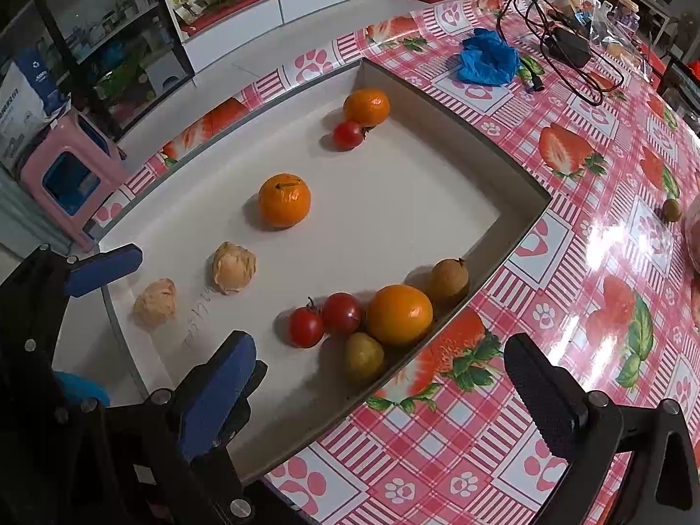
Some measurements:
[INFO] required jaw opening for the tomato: 2.7 cm
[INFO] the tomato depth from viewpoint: 21.7 cm
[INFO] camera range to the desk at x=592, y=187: 22.8 cm
